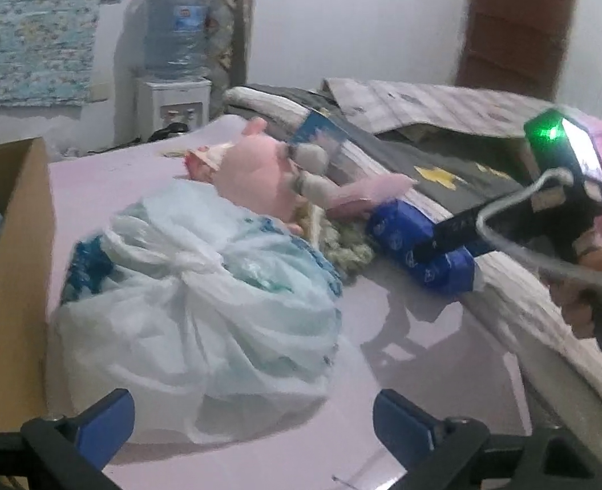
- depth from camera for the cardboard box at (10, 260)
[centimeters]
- 24.0 centimeters
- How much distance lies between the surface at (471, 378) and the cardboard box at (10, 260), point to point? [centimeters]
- 38.1 centimeters
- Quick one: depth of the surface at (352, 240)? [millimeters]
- 452 millimeters
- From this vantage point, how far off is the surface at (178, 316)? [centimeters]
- 25.8 centimeters
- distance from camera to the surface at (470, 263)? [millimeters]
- 406 millimeters
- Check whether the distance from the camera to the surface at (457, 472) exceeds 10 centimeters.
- nope
